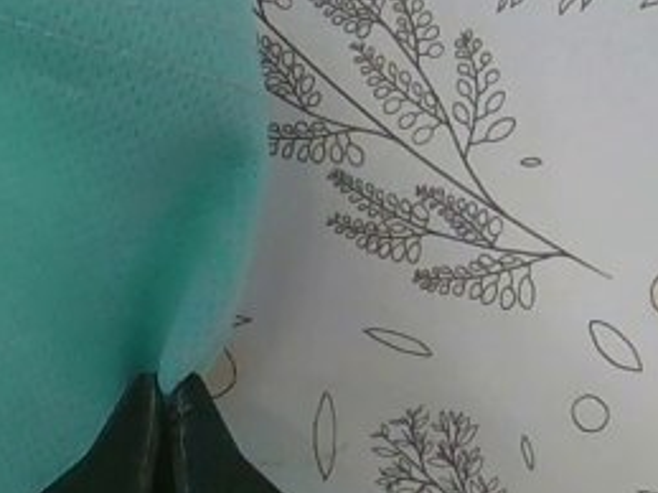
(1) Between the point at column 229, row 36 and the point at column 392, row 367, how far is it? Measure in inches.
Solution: It's about 2.2in.
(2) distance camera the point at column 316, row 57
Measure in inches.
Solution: The point at column 316, row 57 sits about 5.8in away.
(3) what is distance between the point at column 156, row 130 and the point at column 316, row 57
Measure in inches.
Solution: That's roughly 1.0in.
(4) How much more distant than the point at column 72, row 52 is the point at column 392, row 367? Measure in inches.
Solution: 0.9in.
